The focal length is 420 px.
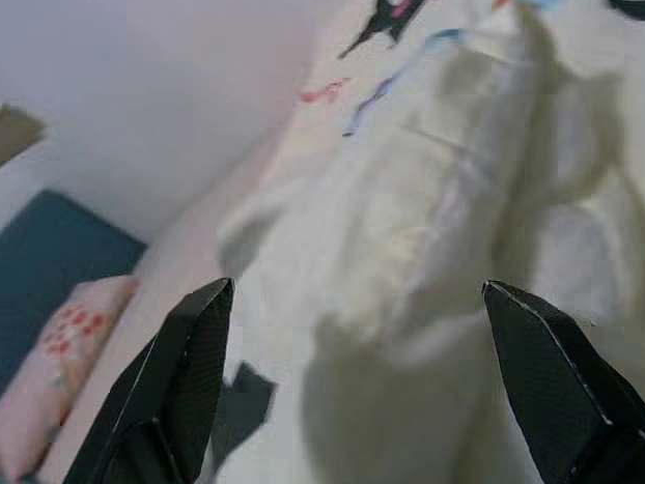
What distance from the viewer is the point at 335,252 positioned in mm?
147

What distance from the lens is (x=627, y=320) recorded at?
5.51 inches

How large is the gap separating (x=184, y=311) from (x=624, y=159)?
0.196 metres

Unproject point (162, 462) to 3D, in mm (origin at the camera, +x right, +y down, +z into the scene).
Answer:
(-27, 37, 70)

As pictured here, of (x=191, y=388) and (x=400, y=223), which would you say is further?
(x=400, y=223)

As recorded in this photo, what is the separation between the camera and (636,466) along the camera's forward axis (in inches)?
2.53

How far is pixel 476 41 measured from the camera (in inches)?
7.58

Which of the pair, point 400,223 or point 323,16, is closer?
point 400,223

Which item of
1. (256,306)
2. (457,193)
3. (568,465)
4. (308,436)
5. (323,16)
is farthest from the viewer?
(323,16)

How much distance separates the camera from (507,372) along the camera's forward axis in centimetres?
9.9

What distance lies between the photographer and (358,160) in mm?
174

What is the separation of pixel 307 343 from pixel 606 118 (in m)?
0.190

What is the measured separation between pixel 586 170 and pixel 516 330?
0.421 ft

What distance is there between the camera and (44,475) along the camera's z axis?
897 mm

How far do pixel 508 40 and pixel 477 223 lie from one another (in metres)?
0.103

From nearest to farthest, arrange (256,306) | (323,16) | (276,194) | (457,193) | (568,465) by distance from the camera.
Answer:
(568,465) < (457,193) < (256,306) < (276,194) < (323,16)

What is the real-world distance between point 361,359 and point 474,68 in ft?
0.442

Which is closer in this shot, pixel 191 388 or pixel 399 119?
pixel 191 388

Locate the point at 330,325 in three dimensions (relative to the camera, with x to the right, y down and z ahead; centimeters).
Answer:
(0.2, 2.5, 12.8)

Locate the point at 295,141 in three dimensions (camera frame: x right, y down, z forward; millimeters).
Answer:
(-44, -158, 660)

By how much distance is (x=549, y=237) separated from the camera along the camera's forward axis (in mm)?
161

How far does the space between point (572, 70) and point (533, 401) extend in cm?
23.9

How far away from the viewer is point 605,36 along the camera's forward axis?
0.243m
